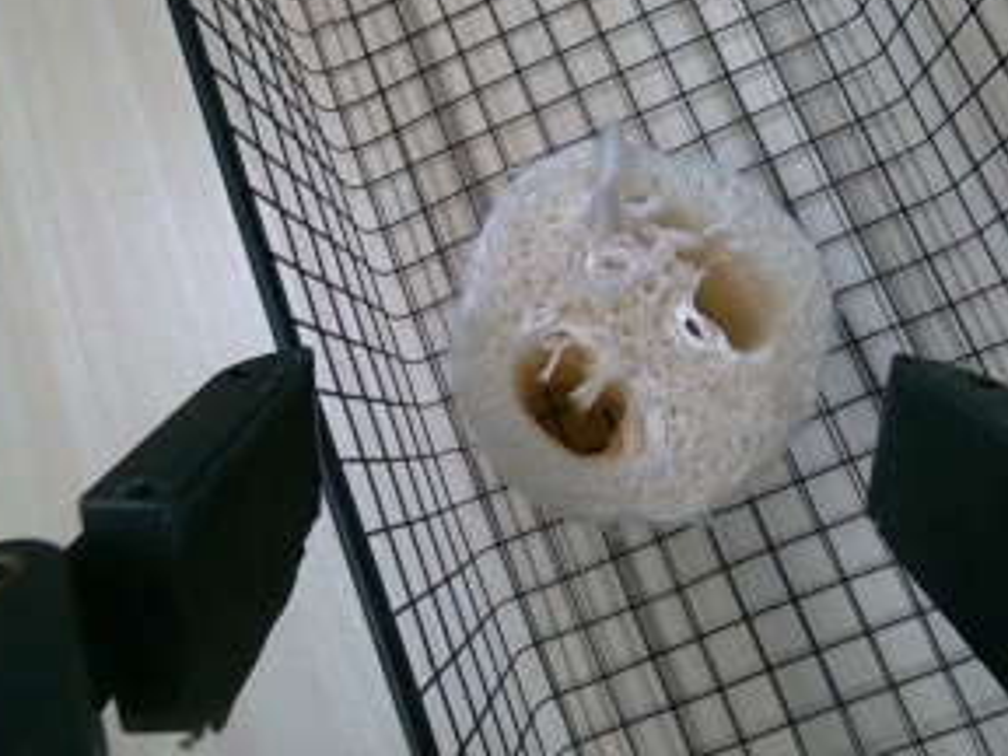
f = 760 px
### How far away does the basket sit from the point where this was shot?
199 mm.

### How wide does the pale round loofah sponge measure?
58 mm.

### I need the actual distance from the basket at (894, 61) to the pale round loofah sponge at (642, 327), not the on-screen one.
133 mm.

